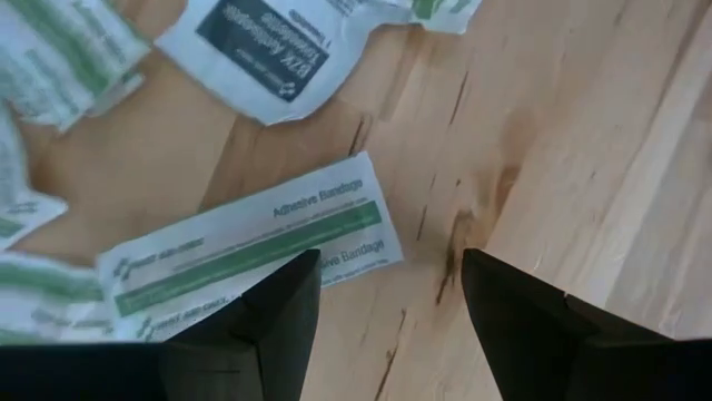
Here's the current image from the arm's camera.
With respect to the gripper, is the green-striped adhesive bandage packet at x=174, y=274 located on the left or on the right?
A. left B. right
A
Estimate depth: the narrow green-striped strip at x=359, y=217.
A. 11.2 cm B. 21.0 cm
A
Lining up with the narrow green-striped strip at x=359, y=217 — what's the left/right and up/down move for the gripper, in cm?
left: 1.1 cm and up: 1.1 cm
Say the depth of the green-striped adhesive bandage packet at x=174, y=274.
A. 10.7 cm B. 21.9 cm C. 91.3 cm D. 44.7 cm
A
